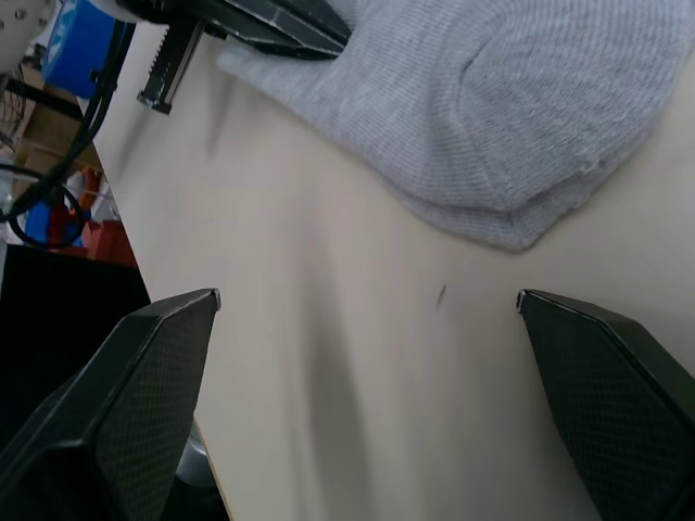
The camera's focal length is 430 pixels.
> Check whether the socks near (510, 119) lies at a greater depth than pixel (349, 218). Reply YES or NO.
NO.
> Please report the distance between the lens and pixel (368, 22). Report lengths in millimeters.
Approximately 125 millimeters.
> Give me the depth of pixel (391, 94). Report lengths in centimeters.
Roughly 11.6 centimeters.
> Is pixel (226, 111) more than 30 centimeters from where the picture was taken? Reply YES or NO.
NO.
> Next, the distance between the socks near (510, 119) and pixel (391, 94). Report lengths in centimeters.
Roughly 4.1 centimeters in a straight line.
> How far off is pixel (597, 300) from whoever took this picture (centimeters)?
Around 8.8 centimeters.
